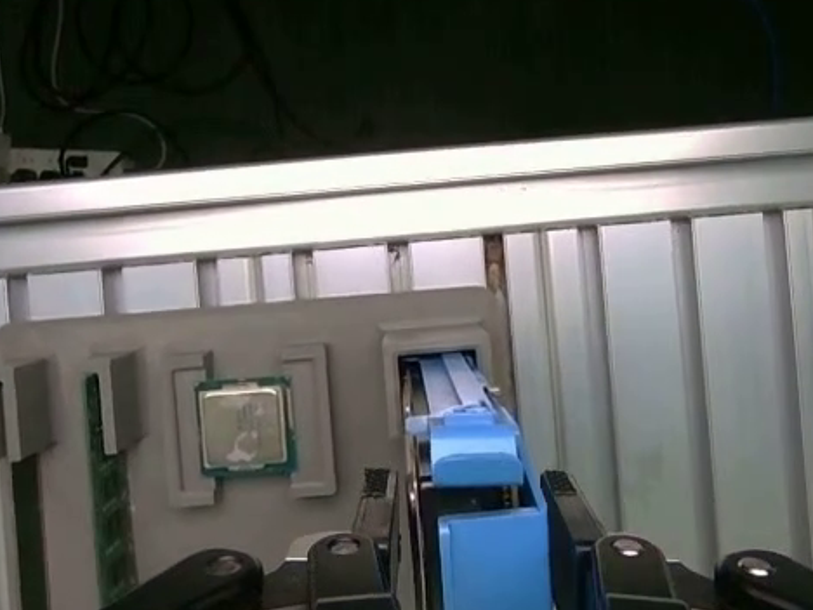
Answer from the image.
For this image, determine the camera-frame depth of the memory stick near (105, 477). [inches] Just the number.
10.1
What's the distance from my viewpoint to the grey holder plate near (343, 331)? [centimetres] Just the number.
27.8
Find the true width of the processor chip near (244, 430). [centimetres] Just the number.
3.6
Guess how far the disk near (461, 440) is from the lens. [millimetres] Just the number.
141
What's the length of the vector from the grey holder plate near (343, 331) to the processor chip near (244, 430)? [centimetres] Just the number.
5.3
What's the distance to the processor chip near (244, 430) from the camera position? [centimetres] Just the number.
26.4
